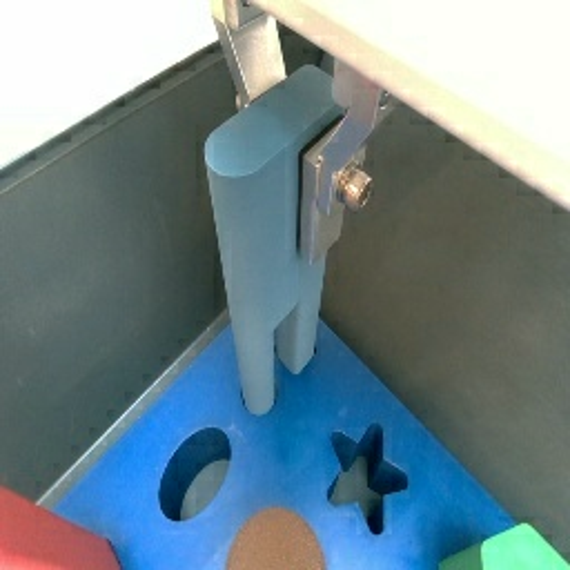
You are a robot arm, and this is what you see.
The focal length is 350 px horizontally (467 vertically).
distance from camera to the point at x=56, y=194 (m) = 0.196
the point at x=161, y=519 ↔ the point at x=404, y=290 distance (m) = 0.193
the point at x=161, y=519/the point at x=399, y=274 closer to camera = point at x=161, y=519
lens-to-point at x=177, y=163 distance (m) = 0.238
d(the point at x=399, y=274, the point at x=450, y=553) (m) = 0.134
